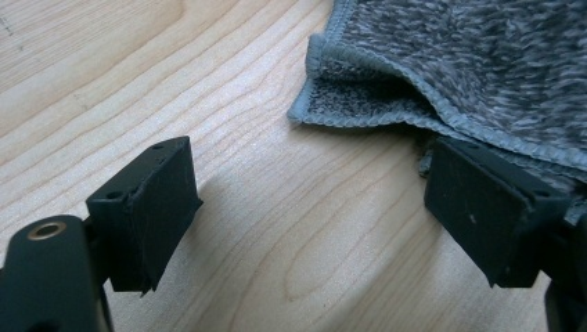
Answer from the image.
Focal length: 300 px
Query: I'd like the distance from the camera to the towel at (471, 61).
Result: 11.5 cm
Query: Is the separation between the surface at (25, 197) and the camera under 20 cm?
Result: yes
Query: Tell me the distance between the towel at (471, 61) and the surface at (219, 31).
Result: 10.9 cm
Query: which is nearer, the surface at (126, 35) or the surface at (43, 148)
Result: the surface at (43, 148)
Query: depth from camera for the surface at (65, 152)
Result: 11.7 cm
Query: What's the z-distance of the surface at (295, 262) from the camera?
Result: 10.6 cm
